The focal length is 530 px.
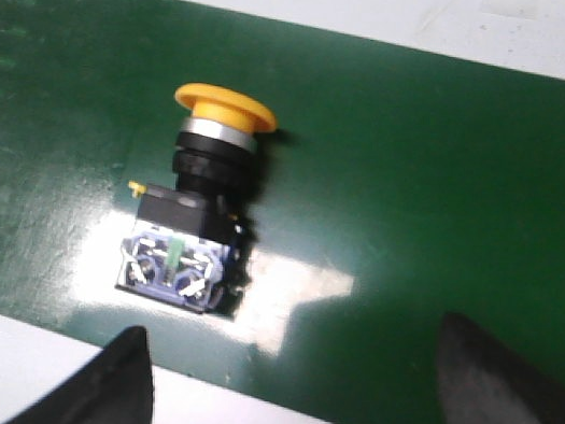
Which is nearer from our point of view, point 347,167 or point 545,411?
point 545,411

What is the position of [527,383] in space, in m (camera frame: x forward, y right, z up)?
(0.083, 0.039, -0.027)

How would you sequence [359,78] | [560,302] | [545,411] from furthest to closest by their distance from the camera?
[359,78], [560,302], [545,411]

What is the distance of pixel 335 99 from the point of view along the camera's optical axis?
0.220 meters

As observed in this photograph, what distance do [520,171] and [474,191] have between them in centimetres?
1.9

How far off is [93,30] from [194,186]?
0.103 meters

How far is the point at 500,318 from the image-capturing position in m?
0.197

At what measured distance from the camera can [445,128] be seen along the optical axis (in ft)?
0.698

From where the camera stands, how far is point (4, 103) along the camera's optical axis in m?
0.238

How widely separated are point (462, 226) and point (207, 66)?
0.125 m

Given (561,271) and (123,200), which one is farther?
(123,200)

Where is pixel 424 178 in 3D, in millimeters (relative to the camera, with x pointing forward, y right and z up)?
(210, 56, 13)

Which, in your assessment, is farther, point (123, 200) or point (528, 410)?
point (123, 200)

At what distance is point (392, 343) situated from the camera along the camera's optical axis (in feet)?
0.654

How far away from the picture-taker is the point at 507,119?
0.691 ft

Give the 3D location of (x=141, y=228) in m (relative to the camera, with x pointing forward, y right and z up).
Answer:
(0.187, -0.049, -0.006)

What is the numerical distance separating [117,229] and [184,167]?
52 mm

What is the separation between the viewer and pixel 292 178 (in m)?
0.216

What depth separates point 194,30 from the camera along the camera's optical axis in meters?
0.234

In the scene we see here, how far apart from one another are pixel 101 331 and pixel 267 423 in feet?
0.246

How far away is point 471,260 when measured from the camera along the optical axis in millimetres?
202

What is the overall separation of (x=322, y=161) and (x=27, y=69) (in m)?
0.139

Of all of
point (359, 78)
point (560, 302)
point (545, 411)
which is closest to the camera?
point (545, 411)
